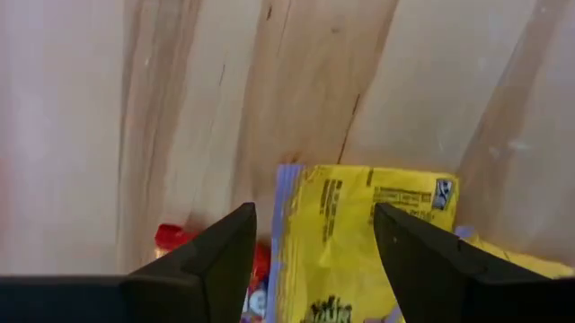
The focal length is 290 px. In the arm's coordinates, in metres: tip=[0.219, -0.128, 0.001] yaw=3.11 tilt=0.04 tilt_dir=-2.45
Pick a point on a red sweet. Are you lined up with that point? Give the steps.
Red sweet: pixel (172, 237)
Where the gripper would land: (316, 211)
Error right in the image ≈ -0.059 m
Error up in the image ≈ -0.014 m
Image right, in the arm's axes = (cos(yaw), sin(yaw)) = (cos(3.11), sin(3.11)) = (-1.000, 0.032)
Image up, in the arm's axes = (-sin(yaw), cos(yaw)) = (-0.032, -1.000)
Move = error right × image right + error up × image up = -0.059 × (-1.000, 0.032) + (-0.014) × (-0.032, -1.000) = (0.059, 0.012) m
Goal = tip + move = (0.219, -0.128) + (0.059, 0.012) = (0.278, -0.116) m
Distance to move = √(0.059² + 0.012²) = 0.060 m
Lined up (within 0.02 m)? 0.060 ≥ 0.02, so no
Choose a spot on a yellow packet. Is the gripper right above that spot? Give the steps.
Yellow packet: pixel (359, 234)
Where the gripper would land: (316, 211)
Error right in the image ≈ 0.017 m
Error up in the image ≈ -0.009 m
Image right, in the arm's axes = (cos(yaw), sin(yaw)) = (cos(3.11), sin(3.11)) = (-1.000, 0.032)
Image up, in the arm's axes = (-sin(yaw), cos(yaw)) = (-0.032, -1.000)
Move = error right × image right + error up × image up = 0.017 × (-1.000, 0.032) + (-0.009) × (-0.032, -1.000) = (-0.017, 0.010) m
Goal = tip + move = (0.219, -0.128) + (-0.017, 0.010) = (0.202, -0.118) m
Distance to move = √((-0.017)² + 0.010²) = 0.01972 m
Lined up (within 0.02 m)? 0.01972 < 0.02, so yes
